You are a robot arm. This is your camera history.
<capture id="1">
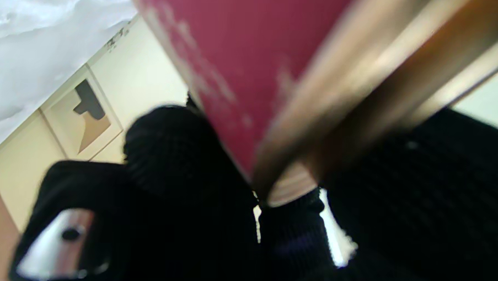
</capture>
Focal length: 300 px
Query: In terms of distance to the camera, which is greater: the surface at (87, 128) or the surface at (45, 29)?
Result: The surface at (87, 128)
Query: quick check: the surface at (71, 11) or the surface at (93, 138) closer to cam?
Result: The surface at (71, 11)
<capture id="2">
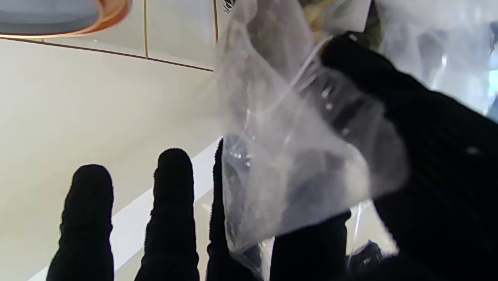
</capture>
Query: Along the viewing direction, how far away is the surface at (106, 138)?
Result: 14.0in
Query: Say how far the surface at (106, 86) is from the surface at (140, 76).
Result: 1.7in
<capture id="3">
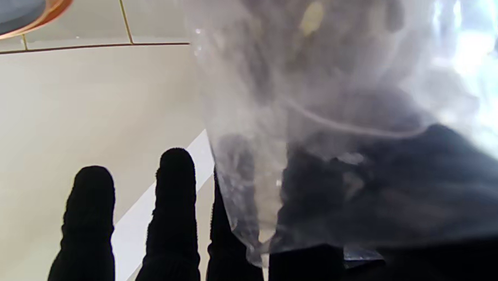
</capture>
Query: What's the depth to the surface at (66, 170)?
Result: 13.1in
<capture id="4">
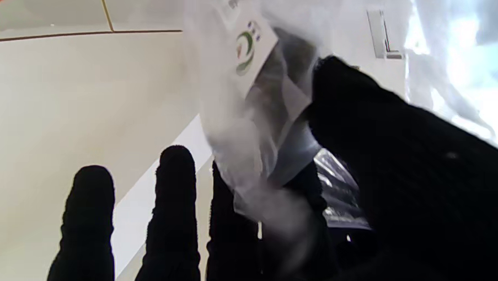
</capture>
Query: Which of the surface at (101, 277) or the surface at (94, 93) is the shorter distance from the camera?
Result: The surface at (101, 277)
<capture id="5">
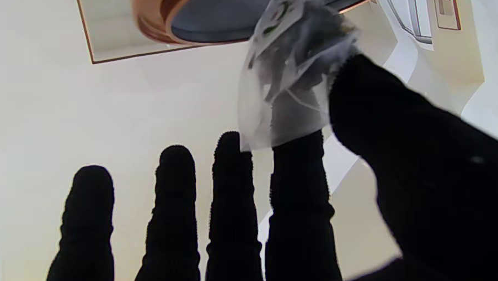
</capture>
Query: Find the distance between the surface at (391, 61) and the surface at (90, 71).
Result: 16.5in
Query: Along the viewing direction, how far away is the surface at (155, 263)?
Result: 4.6in
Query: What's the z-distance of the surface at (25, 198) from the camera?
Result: 11.9in
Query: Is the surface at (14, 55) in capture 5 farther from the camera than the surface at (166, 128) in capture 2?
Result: No
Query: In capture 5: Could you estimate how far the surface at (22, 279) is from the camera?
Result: 11.7in
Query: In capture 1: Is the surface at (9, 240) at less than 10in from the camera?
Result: No
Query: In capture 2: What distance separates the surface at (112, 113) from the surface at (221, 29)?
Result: 8.1in
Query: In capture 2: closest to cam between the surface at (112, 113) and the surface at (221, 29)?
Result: The surface at (112, 113)
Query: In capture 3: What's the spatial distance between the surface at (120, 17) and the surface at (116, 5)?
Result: 0.6in
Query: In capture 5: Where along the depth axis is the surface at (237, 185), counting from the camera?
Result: 5.5in
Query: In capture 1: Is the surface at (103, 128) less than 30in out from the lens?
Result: Yes
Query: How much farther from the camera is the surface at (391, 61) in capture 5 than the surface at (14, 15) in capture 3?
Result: 13.5in
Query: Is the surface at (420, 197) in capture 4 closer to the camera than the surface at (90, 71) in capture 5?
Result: Yes
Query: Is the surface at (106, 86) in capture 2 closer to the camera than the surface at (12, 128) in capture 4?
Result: No
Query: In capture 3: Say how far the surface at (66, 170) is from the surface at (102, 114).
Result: 2.9in
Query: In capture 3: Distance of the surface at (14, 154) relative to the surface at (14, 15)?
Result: 9.9in
